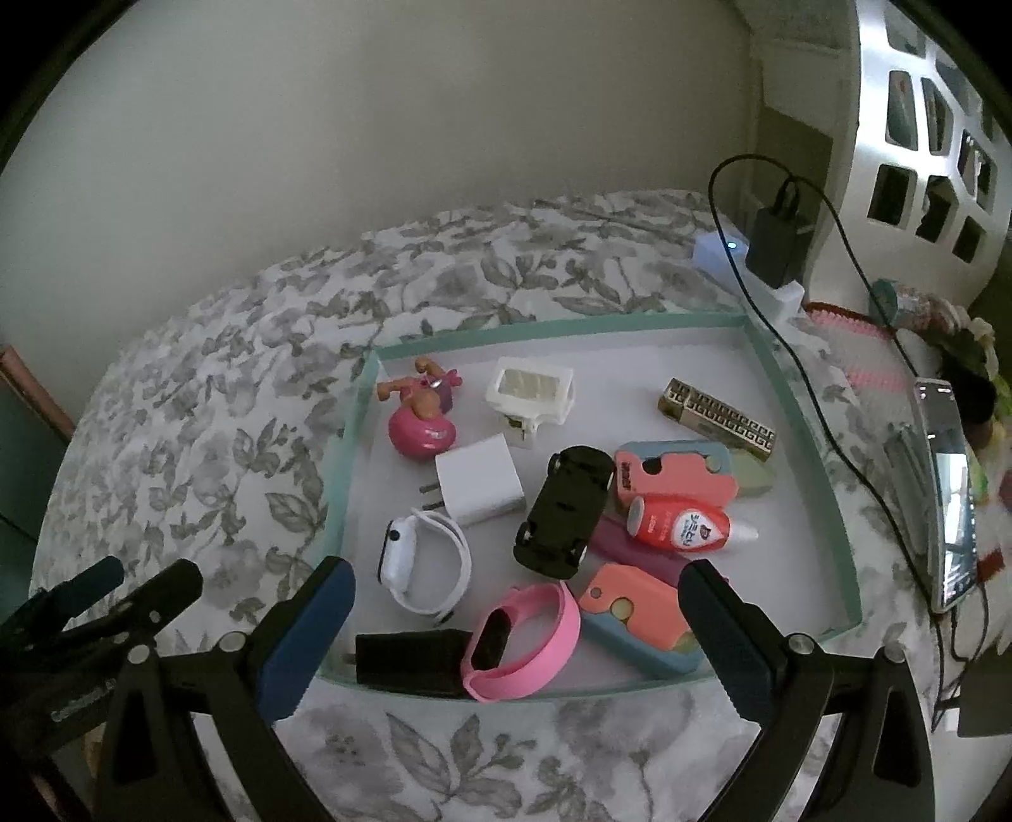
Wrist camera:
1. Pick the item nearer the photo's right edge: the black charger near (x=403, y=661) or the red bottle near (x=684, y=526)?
The red bottle
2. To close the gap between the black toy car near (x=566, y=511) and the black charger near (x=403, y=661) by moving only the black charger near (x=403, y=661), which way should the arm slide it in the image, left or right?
Right
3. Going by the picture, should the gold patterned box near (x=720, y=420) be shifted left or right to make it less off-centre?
Left
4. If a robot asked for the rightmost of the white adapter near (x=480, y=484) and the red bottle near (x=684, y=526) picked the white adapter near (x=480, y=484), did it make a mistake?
Yes
